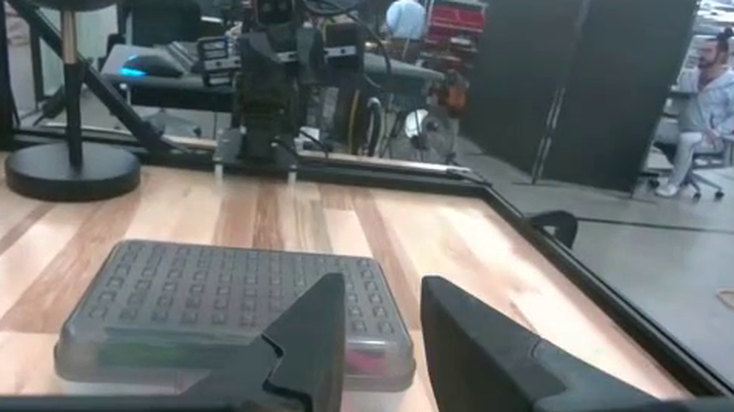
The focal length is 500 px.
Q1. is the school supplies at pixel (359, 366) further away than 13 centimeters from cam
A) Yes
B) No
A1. A

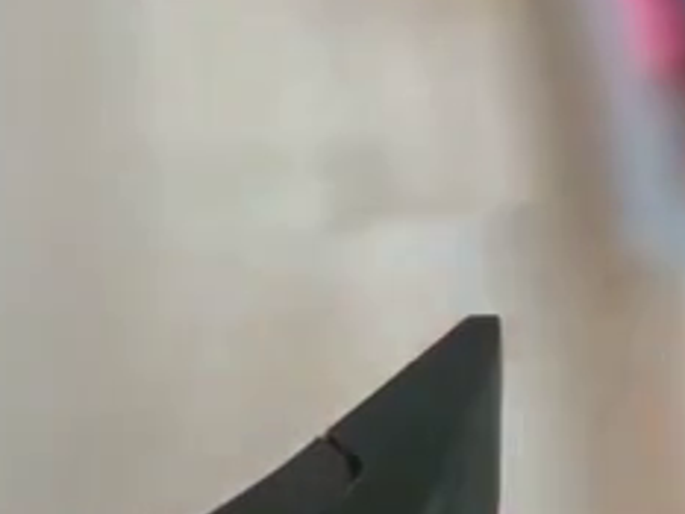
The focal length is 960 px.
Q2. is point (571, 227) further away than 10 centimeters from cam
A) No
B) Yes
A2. B

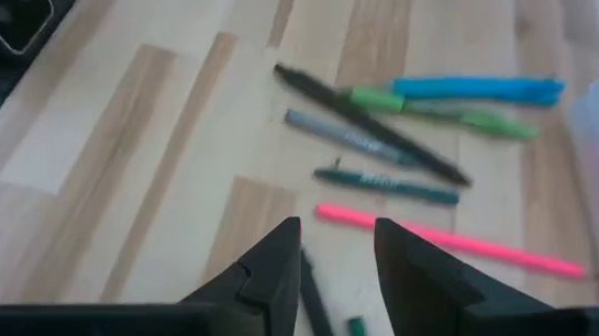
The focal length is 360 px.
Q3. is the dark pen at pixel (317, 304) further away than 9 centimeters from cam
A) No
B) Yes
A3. B

